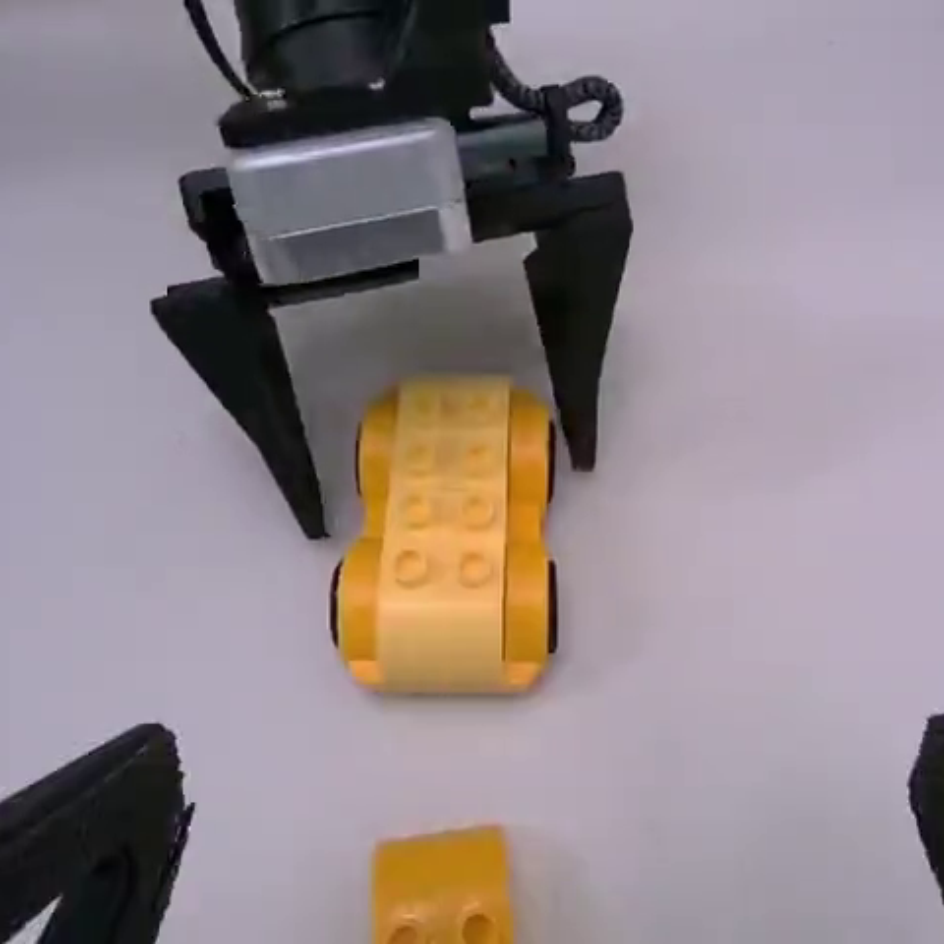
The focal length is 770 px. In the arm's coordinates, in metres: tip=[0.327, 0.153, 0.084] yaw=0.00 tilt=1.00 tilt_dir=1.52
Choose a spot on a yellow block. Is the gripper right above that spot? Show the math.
Yellow block: at (441, 887)
Going straight down, the gripper lands at: (524, 857)
Gap right in the image: about -0.019 m
Gap up in the image: about -0.008 m
Image right, in the arm's axes = (cos(yaw), sin(yaw)) = (cos(0.00), sin(0.00)) = (1.000, 0.000)
Image up, in the arm's axes = (-sin(yaw), cos(yaw)) = (0.000, 1.000)
Move = gap right * image right + gap up * image up = -0.019 * (1.000, 0.000) + (-0.008) * (0.000, 1.000) = (-0.019, -0.008) m
Target = tip + move = (0.327, 0.153) + (-0.019, -0.008) = (0.308, 0.145) m
Distance to move = sqrt((-0.019)^2 + (-0.008)^2) = 0.021 m
Lined up (within 0.02 m)? 0.021 >= 0.02, so no
